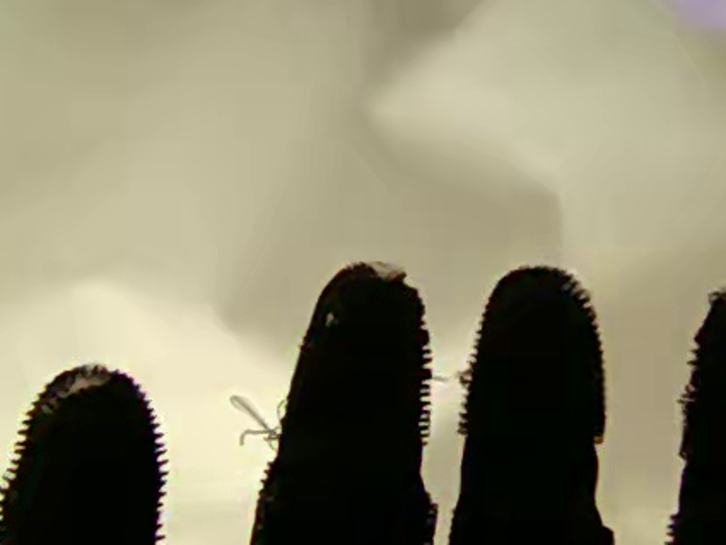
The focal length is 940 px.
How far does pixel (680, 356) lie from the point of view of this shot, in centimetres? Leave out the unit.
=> 86.2
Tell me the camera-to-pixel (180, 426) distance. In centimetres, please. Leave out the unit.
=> 68.2
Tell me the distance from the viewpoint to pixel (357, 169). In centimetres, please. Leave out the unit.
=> 76.6
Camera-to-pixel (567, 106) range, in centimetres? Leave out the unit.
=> 83.5
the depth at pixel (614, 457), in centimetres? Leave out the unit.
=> 83.5
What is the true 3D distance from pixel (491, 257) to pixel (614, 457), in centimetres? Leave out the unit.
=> 21.7
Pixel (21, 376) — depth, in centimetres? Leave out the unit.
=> 63.0
